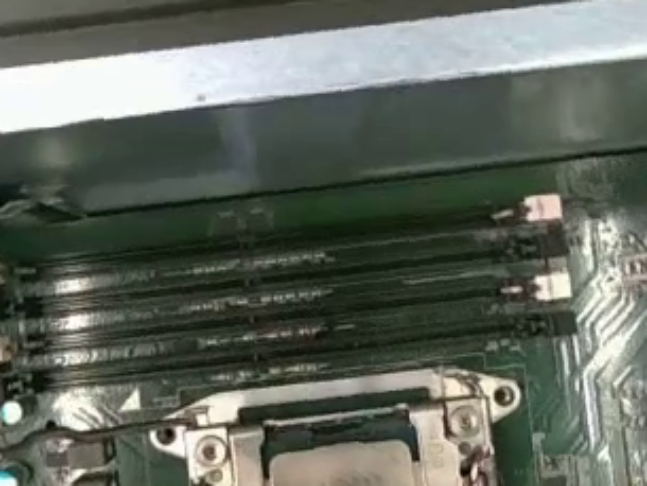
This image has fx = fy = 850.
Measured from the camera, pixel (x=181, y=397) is 23.0cm away.
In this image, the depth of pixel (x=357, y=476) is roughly 22.3cm.
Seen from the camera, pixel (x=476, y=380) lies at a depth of 23.2cm.
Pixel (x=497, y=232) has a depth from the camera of 23.4cm.
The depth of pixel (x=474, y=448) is 22.9cm.
